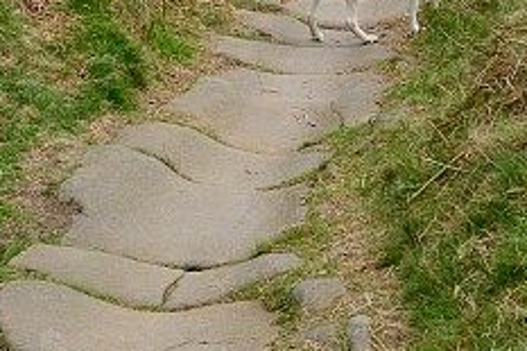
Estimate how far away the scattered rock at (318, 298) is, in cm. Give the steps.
Endpoints: (292, 294), (345, 294)
Actual span ≈ 28.9 cm
Span in the image = 345 − 292 = 53 px
Focal length ≈ 1300 px
Distance from the camera = focal length × actual span ÷ span in the image = 1300 × 28.9 ÷ 53 = 708.9 cm
